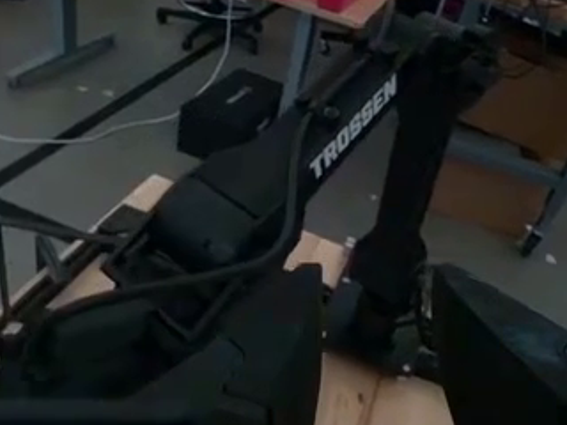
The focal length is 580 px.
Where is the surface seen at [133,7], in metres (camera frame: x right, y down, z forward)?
(-0.938, -1.296, 3.673)

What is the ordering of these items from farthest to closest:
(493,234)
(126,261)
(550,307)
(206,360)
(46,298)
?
(493,234)
(550,307)
(46,298)
(126,261)
(206,360)

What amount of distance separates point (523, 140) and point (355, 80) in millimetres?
2076

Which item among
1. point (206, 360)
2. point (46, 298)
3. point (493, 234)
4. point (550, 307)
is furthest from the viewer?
point (493, 234)

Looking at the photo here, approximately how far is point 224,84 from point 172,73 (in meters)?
0.53

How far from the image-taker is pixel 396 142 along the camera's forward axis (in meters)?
0.53

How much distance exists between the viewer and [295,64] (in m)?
2.48

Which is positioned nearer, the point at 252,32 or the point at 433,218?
the point at 433,218

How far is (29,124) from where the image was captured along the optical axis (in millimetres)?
2485

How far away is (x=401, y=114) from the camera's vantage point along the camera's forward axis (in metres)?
0.50

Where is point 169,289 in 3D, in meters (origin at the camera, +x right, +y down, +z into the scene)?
(-0.056, 0.038, 0.294)

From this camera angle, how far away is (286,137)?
13.23 inches

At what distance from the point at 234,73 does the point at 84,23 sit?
1.15 m

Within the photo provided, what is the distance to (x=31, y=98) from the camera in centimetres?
264.7

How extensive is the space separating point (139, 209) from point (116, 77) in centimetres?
231.6

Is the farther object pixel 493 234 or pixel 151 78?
pixel 151 78

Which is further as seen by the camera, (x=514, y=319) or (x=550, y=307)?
(x=550, y=307)

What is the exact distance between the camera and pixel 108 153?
243.3 cm

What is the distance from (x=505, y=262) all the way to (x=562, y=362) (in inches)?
94.67

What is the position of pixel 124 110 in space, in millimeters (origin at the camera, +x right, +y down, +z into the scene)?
(-728, -474, 2718)

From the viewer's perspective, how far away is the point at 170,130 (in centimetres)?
265.8

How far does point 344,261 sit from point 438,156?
0.35 metres

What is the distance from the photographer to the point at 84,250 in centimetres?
75.9
